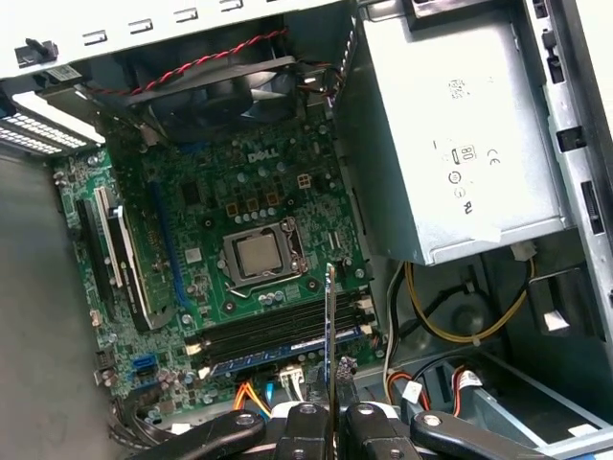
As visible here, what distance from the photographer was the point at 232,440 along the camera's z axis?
94mm

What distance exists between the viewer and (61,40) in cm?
17.7

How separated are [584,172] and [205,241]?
272mm

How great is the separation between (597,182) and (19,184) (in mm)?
383

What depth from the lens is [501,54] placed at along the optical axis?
197mm

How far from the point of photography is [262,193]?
33.4 cm

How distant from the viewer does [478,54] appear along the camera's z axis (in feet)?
0.65

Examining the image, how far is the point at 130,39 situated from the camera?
0.18 m

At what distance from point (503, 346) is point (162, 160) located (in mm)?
347

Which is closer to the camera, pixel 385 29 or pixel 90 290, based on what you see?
pixel 385 29

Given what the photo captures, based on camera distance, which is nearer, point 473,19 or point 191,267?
point 473,19

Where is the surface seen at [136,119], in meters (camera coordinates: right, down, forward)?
(-0.132, -0.091, 0.296)

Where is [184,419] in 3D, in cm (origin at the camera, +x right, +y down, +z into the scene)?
(-10.6, 16.1, 33.0)

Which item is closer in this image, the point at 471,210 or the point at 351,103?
the point at 471,210

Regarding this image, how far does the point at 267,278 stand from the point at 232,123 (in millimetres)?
133

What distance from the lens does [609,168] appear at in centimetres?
18.4

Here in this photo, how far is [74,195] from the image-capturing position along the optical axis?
1.086 ft
